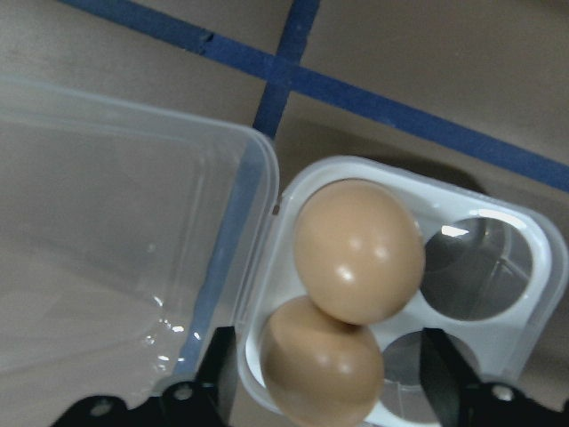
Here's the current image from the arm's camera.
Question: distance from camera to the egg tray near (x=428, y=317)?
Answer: 153 millimeters

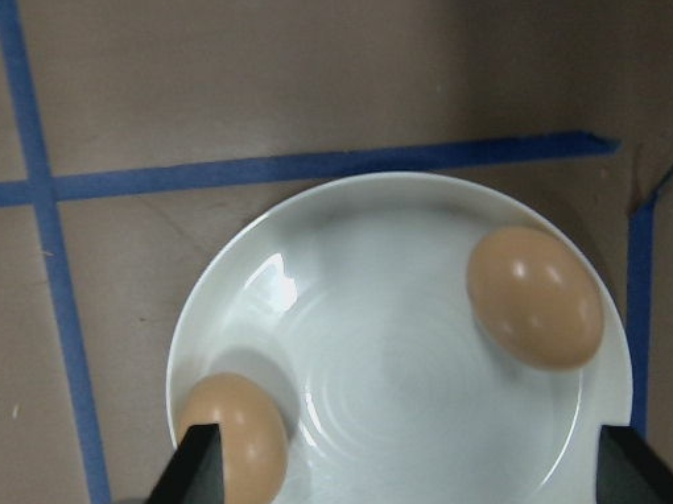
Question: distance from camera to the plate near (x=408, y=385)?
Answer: 254 millimeters

